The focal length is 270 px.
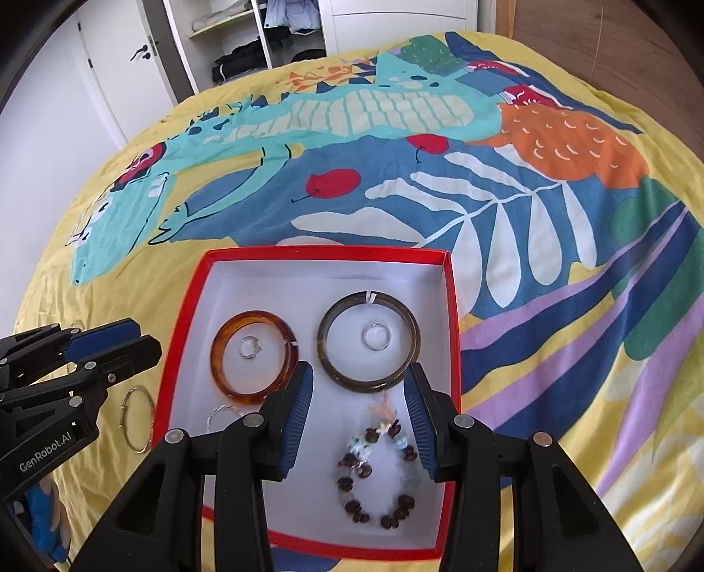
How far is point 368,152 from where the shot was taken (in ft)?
0.99

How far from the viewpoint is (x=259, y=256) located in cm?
20.9

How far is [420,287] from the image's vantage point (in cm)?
20.8

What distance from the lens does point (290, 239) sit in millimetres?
235

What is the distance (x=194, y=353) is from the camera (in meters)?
0.20

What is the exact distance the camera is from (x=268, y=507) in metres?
0.14

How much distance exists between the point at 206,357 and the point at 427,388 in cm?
18.9

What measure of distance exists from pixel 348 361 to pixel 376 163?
227 millimetres

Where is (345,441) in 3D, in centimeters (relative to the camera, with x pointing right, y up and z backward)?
(-0.9, -9.5, -16.5)

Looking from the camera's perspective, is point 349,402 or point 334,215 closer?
point 349,402

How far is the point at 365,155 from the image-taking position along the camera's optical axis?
0.30 metres

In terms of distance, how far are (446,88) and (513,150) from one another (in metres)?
0.27

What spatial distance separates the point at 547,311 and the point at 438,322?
0.305 feet

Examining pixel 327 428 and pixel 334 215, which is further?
pixel 334 215

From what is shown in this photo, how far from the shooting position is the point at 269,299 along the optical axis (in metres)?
0.22

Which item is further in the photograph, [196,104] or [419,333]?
[196,104]

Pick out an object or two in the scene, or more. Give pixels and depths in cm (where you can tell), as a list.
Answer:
- white door (123, 66)
- open wardrobe (260, 39)
- bedspread (505, 211): 23.2 cm

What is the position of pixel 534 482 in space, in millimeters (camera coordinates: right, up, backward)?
(48, -49, -49)
